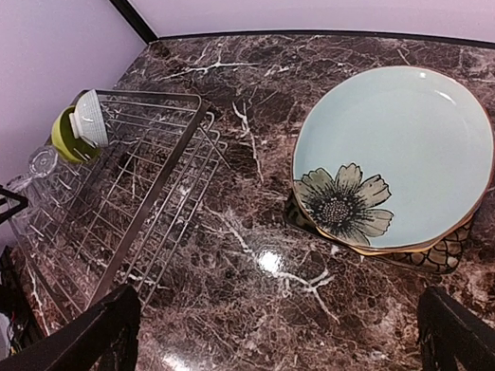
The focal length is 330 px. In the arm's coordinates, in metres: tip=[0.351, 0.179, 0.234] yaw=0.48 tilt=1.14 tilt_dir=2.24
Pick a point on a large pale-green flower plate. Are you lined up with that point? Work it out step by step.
Large pale-green flower plate: pixel (394, 161)
Going straight down, the gripper lands at: (372, 335)
Offset right in the image ≈ 0.047 m
Offset up in the image ≈ 0.148 m
Image right, in the arm's axes = (cos(yaw), sin(yaw)) = (cos(0.48), sin(0.48)) = (0.887, 0.462)
Image up, in the arm's axes = (-sin(yaw), cos(yaw)) = (-0.462, 0.887)
Move = offset right · image right + offset up · image up = 0.047 · (0.887, 0.462) + 0.148 · (-0.462, 0.887) = (-0.027, 0.153) m
Target = tip + move = (0.351, 0.179) + (-0.027, 0.153) = (0.324, 0.332) m
Length of the move = √((-0.027)² + 0.153²) = 0.155 m
Lined up (within 0.02 m)? 0.155 ≥ 0.02, so no
